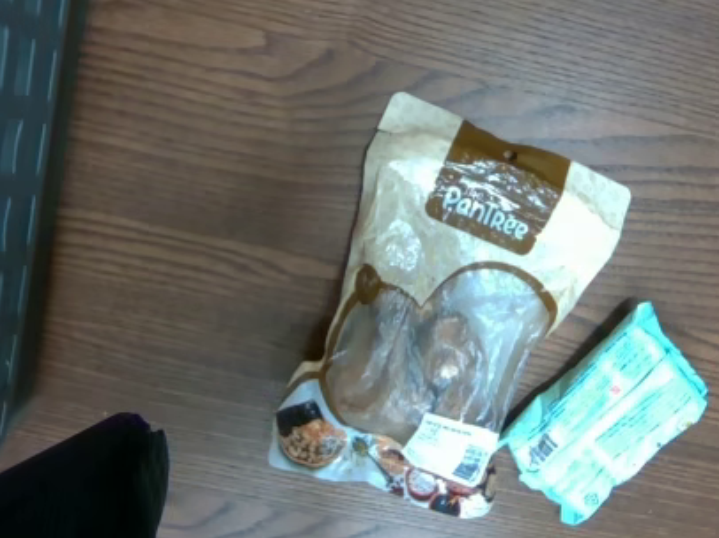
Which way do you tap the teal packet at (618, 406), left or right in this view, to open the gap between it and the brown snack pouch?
Right.
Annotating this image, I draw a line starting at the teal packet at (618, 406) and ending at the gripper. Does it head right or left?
Left.
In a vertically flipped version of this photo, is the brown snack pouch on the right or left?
Right.
